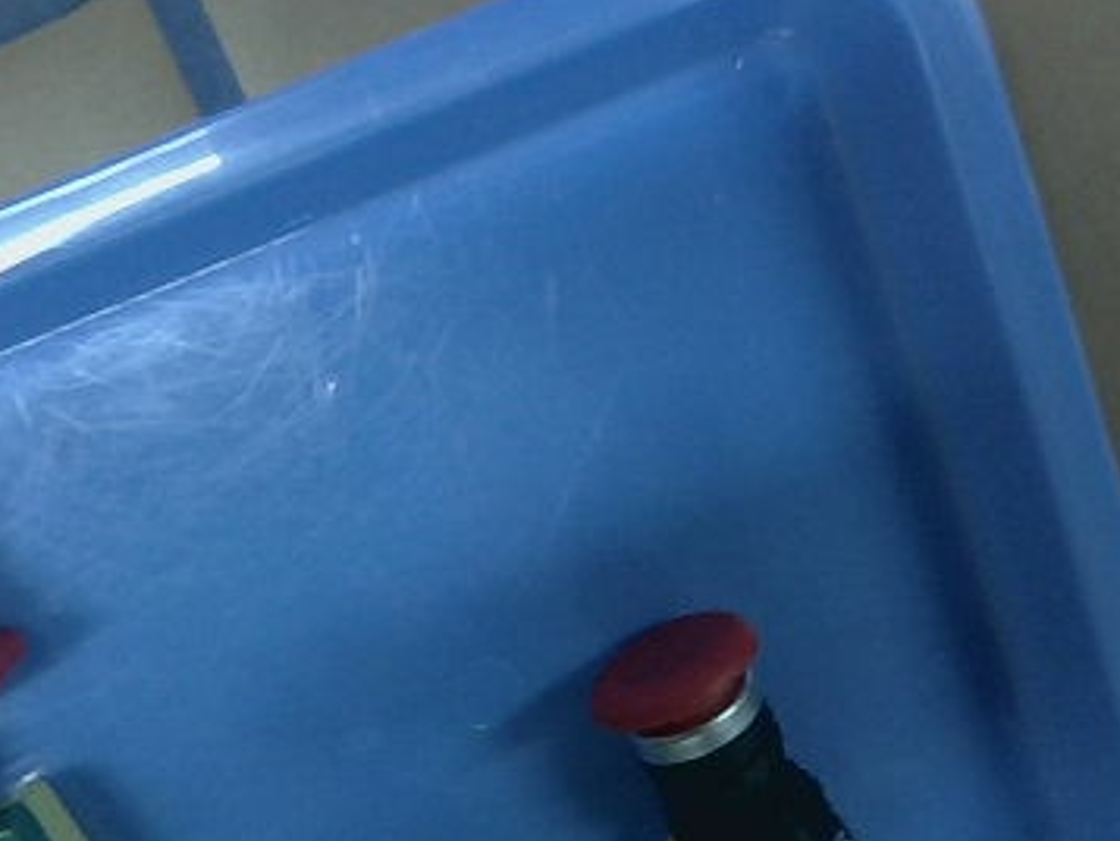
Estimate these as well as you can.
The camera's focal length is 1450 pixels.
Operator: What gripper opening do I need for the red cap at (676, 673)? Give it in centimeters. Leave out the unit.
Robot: 3.6
